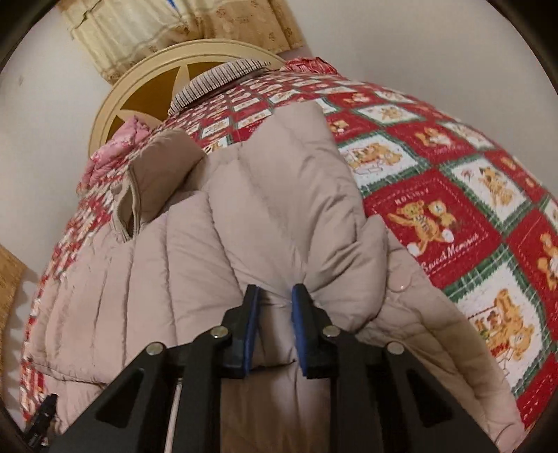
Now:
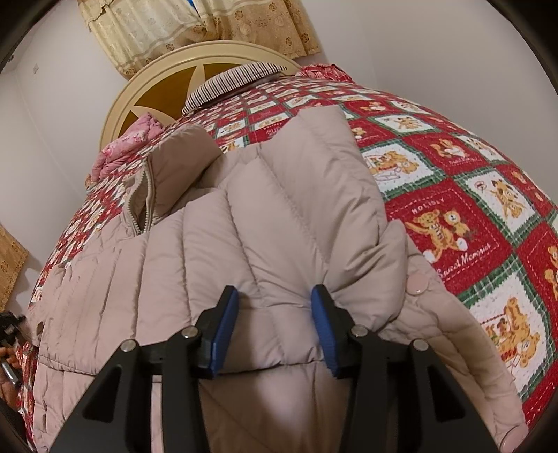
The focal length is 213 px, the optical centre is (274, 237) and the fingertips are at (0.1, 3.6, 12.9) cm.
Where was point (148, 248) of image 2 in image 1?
[135, 254]
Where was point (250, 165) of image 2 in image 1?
[229, 166]
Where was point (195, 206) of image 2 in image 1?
[178, 210]
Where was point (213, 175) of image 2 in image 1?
[196, 178]
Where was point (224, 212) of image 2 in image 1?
[205, 214]
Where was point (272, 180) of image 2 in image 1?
[249, 181]
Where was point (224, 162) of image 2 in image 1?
[207, 163]
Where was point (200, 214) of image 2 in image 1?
[182, 217]
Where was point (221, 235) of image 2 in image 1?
[203, 238]
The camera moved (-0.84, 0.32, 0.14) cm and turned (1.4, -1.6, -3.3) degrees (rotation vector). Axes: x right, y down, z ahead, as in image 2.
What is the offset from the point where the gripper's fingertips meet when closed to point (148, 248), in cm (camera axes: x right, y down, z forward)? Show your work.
Match in image 1: (135, 254)
Lens distortion: too large to triangulate
Depth ~ 16.1 cm
Right of the camera ~ -10.9 cm
Down from the camera ~ 0.9 cm
Offset = (right, down, depth) - fingertips = (-10.9, 0.9, 16.1) - (0.1, 3.6, 12.9) = (-11.0, -2.7, 3.2) cm
Would closing now pinch that exact spot? no
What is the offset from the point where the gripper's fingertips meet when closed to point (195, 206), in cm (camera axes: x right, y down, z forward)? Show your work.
Match in image 1: (178, 210)
Lens distortion: small
Corrected for the turn = (178, 210) rotated by (-1.4, 1.6, 3.3) degrees = (187, 210)
Disparity in x = 187 - 195 = -8 px, too small to triangulate
Depth ~ 17.1 cm
Right of the camera ~ -6.6 cm
Down from the camera ~ -2.6 cm
Offset = (right, down, depth) - fingertips = (-6.6, -2.6, 17.1) - (0.1, 3.6, 12.9) = (-6.7, -6.2, 4.2) cm
Would closing now pinch that exact spot? no
